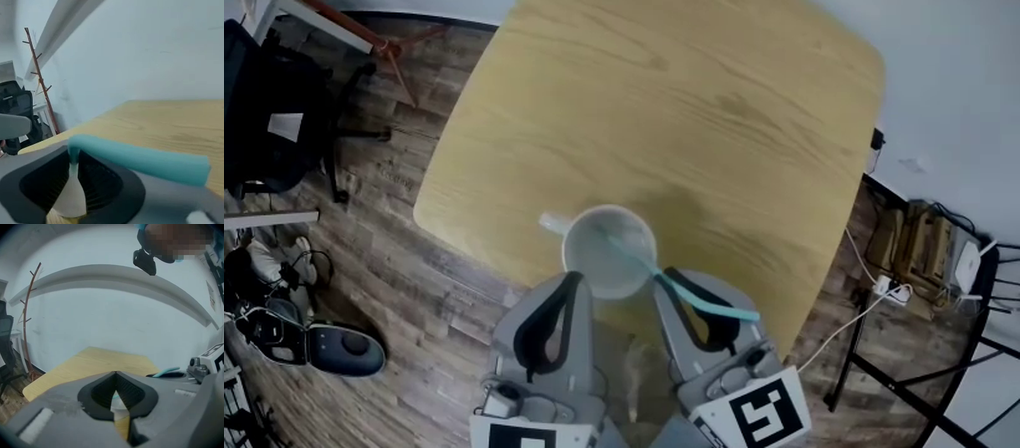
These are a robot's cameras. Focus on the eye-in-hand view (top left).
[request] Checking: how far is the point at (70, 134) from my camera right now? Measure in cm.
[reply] 42 cm
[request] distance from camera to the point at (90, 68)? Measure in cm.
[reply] 76 cm
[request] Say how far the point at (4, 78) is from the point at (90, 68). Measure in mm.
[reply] 5154 mm
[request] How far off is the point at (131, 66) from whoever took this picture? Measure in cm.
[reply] 57 cm
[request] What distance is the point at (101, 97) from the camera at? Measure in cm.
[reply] 81 cm
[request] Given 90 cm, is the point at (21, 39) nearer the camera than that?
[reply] No
